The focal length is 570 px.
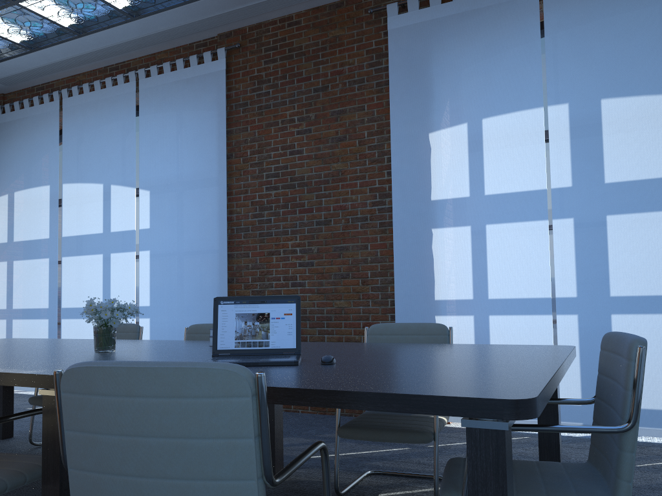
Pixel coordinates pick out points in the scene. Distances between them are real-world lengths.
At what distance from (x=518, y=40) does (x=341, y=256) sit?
239cm

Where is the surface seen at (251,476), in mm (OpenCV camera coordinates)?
(-178, 464, 1289)

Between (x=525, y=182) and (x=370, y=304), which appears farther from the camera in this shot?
(x=370, y=304)

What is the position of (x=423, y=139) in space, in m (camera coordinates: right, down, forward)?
(0.82, -1.16, 5.06)

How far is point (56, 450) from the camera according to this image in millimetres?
2173

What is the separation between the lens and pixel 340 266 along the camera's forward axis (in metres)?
5.44

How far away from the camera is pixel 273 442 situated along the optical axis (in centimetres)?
353

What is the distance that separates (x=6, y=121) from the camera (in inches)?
299

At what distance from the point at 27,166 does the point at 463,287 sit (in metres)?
5.82

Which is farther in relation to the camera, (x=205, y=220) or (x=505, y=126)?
(x=205, y=220)

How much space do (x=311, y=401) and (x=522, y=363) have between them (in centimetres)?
96

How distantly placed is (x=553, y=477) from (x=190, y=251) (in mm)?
4776

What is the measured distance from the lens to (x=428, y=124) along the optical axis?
5.04 m

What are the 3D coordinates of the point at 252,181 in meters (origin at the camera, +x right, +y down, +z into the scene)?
(-0.81, -0.93, 5.93)

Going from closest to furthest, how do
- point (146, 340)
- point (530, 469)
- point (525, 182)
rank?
point (530, 469) → point (146, 340) → point (525, 182)

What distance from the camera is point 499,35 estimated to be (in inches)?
189

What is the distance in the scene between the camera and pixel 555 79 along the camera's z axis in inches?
181

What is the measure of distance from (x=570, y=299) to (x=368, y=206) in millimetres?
1942

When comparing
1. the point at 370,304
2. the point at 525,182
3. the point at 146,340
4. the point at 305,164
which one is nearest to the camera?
the point at 146,340

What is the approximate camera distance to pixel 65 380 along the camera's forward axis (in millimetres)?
1388

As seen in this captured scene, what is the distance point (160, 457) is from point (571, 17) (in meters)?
4.68

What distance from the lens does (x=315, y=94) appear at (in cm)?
564
